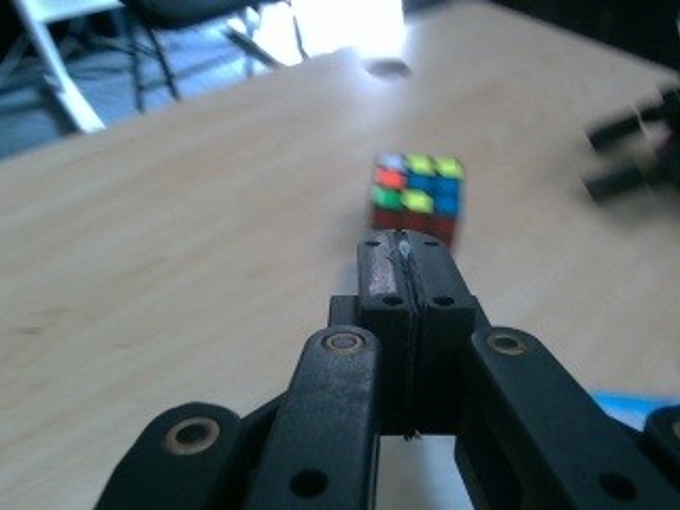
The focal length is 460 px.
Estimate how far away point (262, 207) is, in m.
0.364
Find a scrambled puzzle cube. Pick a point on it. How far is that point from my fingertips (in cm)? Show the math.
Where the fingertips would meet: at (394, 286), depth ≈ 11.4 cm
Scrambled puzzle cube: at (415, 190), depth ≈ 29.2 cm
Forward = object depth − fingertip depth = 29.2 − 11.4 = 17.8 cm
Right of the fingertips ≈ 2.9 cm
Down from the fingertips ≈ -4.9 cm
Distance = √(forward² + right² + down²) = √(17.8² + 2.9² + (-4.9)²) = 18.7 cm
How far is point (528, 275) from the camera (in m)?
0.321
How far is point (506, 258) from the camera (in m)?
0.331
